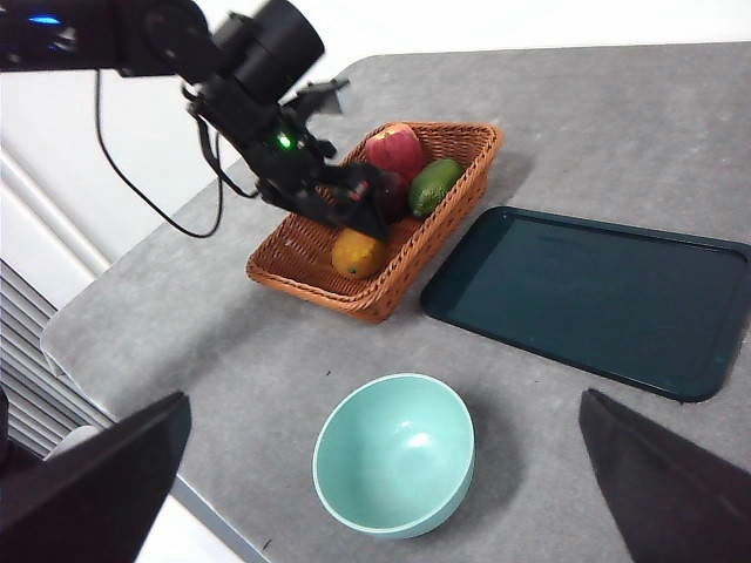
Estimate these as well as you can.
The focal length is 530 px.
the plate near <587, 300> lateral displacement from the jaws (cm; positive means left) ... -17.8
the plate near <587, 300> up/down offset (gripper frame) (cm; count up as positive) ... -11.4
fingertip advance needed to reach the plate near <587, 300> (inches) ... 12.8
